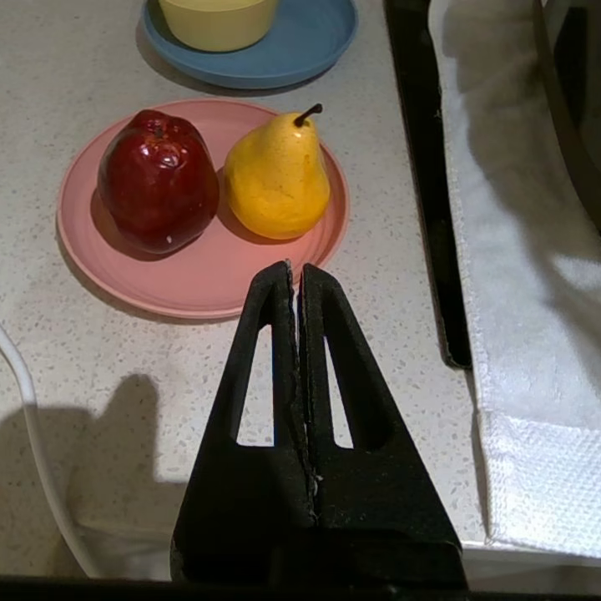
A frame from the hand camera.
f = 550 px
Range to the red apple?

0.32 meters

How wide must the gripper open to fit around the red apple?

0.07 meters

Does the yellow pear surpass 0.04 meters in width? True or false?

true

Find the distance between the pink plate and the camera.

0.36 meters

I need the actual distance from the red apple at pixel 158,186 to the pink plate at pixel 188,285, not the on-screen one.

0.07 meters

